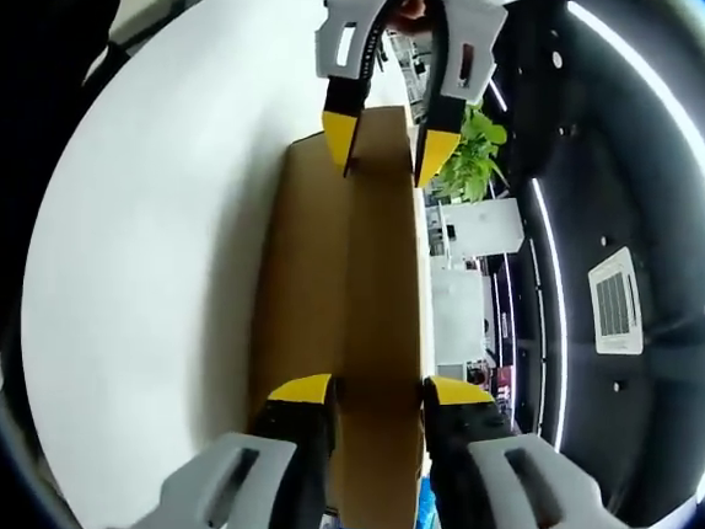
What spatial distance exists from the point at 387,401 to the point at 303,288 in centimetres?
8.3

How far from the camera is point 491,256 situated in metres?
5.162

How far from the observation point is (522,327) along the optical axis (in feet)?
15.361

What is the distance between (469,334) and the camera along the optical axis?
112.7cm

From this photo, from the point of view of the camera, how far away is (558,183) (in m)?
2.794

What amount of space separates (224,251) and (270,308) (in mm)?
50

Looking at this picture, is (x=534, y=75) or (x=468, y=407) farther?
(x=534, y=75)

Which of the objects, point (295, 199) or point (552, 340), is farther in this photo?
point (552, 340)

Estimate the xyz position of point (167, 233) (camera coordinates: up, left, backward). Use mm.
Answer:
(17, 105, -119)

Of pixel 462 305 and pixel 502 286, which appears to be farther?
pixel 502 286

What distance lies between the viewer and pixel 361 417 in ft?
0.362

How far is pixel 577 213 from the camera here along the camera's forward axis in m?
2.399

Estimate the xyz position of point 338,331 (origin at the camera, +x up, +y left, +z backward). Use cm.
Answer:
(-3.5, 0.8, -13.3)

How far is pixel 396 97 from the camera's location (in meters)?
0.895

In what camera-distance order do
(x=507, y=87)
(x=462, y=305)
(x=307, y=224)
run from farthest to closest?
1. (x=507, y=87)
2. (x=462, y=305)
3. (x=307, y=224)

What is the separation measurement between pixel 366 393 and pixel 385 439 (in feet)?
0.085

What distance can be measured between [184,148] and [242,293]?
0.351 ft

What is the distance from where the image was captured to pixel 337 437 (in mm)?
111

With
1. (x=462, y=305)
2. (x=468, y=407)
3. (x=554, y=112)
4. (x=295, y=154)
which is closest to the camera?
(x=468, y=407)

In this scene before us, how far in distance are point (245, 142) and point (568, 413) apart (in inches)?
183.51

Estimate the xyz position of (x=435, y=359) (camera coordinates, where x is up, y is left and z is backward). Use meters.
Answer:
(-0.449, -0.384, -1.114)

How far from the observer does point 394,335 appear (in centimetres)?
12.1

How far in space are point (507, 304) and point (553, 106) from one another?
4115 millimetres
